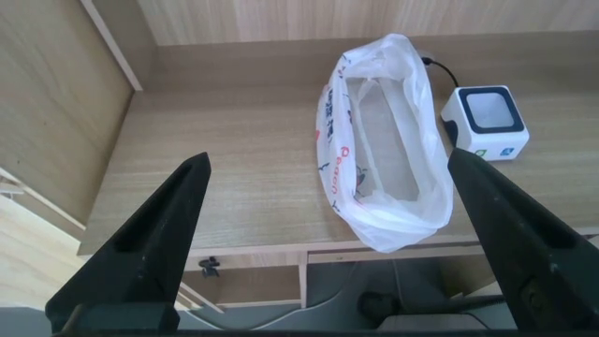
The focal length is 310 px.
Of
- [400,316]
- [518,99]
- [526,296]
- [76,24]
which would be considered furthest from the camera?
[400,316]

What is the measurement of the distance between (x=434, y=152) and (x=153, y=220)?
0.41 m

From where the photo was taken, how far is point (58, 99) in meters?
0.43

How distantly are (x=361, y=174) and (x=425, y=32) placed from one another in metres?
0.42

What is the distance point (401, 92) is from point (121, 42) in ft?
1.64

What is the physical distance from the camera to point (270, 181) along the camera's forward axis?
490mm

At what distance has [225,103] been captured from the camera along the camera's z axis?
585 mm

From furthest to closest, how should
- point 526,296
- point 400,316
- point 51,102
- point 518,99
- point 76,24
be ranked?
point 400,316 → point 518,99 → point 76,24 → point 51,102 → point 526,296

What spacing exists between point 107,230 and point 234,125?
25.7 cm

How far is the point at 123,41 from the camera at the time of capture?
1.780 ft

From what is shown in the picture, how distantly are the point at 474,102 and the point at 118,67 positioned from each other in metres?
0.63

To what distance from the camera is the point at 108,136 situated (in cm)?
54.2

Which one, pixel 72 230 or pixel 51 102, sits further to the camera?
pixel 72 230

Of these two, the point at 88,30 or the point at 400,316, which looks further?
the point at 400,316

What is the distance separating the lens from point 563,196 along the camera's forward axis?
47.5 cm

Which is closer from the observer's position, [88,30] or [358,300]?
[88,30]

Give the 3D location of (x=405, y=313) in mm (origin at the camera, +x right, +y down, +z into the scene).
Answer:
(365, 460, 1043)

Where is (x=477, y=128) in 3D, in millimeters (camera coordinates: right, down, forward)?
(279, -75, 476)

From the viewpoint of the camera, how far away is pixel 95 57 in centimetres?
50.7

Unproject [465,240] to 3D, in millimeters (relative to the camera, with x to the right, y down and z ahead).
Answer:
(242, 91, 444)

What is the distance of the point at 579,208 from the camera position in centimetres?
46.4

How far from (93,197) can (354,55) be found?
492mm

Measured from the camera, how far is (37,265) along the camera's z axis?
59.7cm
